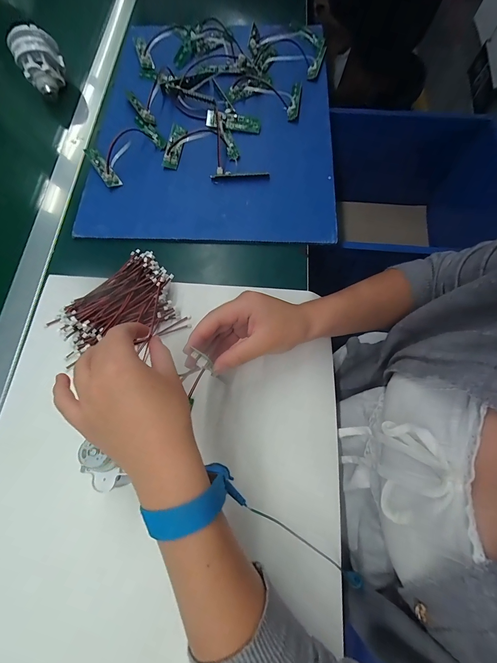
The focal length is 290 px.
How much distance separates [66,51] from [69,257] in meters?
1.025

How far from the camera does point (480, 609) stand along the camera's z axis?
0.164 meters

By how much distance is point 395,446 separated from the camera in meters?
0.250

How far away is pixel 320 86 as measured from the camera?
0.457 metres

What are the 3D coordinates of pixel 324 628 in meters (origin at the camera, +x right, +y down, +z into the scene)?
(0.070, 0.270, 0.263)

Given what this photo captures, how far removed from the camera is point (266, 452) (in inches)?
12.47

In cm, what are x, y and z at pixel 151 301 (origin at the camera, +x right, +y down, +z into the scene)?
(-11.6, -3.5, 34.3)

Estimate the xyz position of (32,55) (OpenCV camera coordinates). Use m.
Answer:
(-0.335, -0.427, 0.446)

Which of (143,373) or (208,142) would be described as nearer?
(143,373)

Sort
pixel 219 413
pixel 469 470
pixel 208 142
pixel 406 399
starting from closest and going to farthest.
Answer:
pixel 469 470
pixel 406 399
pixel 219 413
pixel 208 142

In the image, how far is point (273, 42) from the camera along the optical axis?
472mm

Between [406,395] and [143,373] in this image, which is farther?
[406,395]

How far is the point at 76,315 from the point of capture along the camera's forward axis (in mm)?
324

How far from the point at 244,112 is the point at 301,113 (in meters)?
0.089

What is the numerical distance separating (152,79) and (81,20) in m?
0.709

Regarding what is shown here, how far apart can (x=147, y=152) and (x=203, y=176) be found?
9.6 cm

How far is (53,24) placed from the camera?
2.866 feet

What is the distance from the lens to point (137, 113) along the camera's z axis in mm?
454

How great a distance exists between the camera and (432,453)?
0.712ft

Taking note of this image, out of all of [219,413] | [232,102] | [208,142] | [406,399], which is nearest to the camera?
[406,399]

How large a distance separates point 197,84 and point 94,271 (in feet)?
1.154

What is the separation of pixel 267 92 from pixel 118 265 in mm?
347

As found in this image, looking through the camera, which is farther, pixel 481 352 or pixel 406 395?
pixel 406 395
